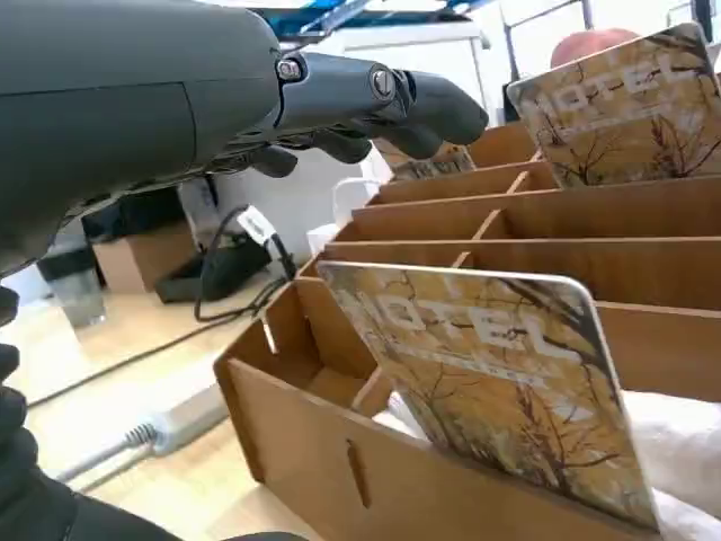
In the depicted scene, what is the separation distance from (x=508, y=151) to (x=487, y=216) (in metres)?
0.060

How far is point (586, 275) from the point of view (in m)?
0.147

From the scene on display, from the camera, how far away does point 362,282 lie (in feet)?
0.287

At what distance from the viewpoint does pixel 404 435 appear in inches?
4.95

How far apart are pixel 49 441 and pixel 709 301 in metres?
0.411

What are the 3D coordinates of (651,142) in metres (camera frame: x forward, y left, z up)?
(0.141, -0.083, 0.036)

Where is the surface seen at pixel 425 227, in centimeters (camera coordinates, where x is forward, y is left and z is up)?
(22.5, -2.9, 2.0)

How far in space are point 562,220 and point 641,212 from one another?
0.026 m

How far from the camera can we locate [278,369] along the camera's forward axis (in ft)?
0.776

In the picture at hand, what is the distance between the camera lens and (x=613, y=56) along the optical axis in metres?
0.131

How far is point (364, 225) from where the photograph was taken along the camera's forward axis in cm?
25.6

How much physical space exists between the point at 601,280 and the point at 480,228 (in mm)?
63

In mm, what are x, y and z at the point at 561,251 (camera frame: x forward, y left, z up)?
(150, -61, 6)

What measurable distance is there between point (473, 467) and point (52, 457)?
334mm

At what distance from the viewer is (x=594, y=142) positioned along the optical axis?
0.151 metres

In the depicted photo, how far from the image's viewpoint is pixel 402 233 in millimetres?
237

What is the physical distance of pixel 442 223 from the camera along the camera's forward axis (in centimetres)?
21.6
